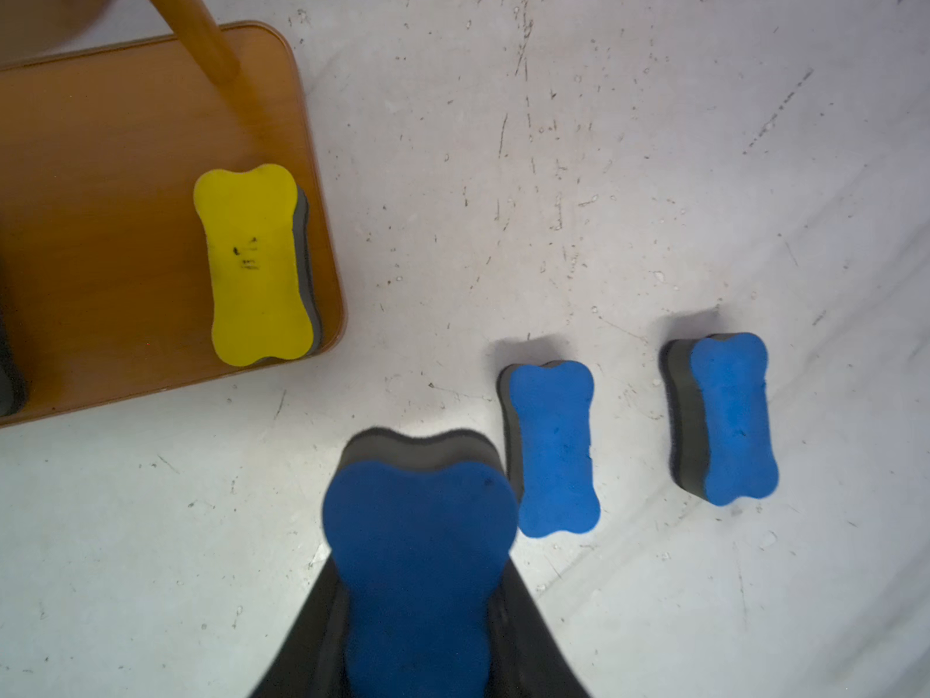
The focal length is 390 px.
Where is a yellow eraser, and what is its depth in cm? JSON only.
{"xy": [249, 205], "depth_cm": 14.9}
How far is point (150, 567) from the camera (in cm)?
17.8
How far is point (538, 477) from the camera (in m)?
0.168
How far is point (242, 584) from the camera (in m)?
0.181
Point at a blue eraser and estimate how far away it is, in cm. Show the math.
Position in the image: (545, 395)
Edge pixels: (544, 365), (557, 530)
Apparent span = √((557 − 544)² + (530 − 365)²) = 166 px
True span ≈ 6.7 cm
Distance from the camera = focal length × true span ÷ apparent span = 390 × 6.7 ÷ 166 = 15.7 cm
